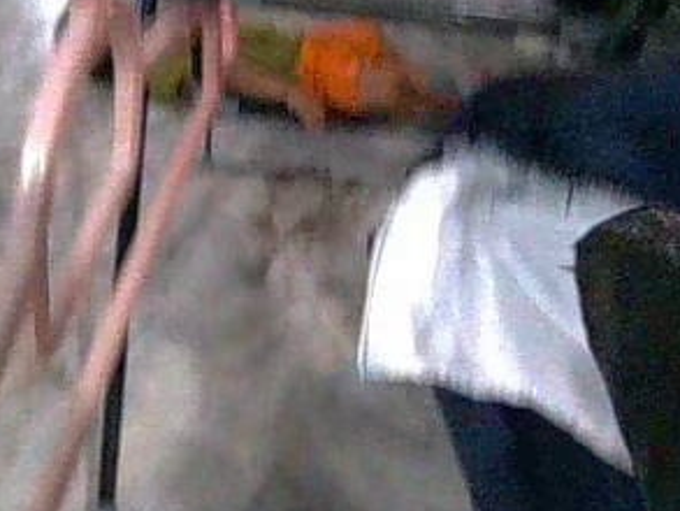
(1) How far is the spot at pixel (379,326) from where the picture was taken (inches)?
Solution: 16.2 in.
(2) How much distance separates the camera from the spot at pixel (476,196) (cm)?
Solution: 36.3 cm.
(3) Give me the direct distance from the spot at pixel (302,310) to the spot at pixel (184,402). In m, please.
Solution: 0.200 m.
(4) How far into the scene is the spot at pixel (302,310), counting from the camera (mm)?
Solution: 1138 mm.
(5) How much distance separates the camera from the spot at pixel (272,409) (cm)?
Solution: 102.3 cm.
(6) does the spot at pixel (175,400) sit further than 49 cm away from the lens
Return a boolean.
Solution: True
